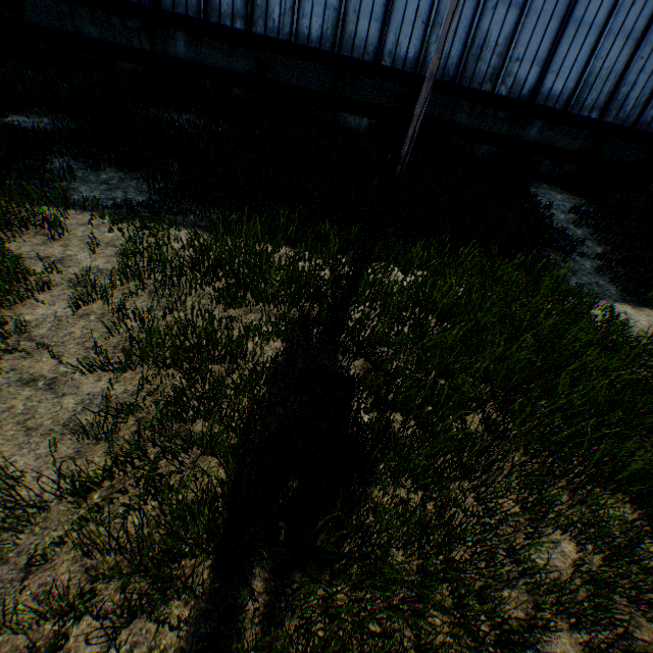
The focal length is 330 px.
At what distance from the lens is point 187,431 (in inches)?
129

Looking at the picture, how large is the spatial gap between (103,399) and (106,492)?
96cm

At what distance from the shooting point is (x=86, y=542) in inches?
99.0

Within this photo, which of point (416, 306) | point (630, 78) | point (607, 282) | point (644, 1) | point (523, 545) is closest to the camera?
point (523, 545)

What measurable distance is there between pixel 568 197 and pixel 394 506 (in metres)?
13.9

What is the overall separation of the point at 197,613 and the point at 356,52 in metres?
14.4

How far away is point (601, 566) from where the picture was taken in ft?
10.2

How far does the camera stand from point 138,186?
6.58 metres

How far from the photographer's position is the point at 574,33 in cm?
1092

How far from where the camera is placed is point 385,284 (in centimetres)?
525

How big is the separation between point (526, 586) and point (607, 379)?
3.00 m

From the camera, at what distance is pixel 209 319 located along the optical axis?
4254mm

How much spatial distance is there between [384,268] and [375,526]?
13.5 feet

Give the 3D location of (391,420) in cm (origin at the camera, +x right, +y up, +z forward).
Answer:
(76, -110, 381)

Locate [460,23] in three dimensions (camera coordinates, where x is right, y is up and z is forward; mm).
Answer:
(4398, 9917, 10703)

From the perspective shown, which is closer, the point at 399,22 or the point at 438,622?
the point at 438,622

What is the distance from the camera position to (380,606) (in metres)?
2.21

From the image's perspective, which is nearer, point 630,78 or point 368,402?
point 368,402

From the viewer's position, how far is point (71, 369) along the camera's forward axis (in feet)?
11.5

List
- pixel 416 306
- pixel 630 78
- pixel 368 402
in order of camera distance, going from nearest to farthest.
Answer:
pixel 368 402 → pixel 416 306 → pixel 630 78

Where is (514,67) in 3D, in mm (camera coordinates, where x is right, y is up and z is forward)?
(6545, 8993, 11352)

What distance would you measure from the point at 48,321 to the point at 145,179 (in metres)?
4.28

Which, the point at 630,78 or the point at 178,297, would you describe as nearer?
the point at 178,297
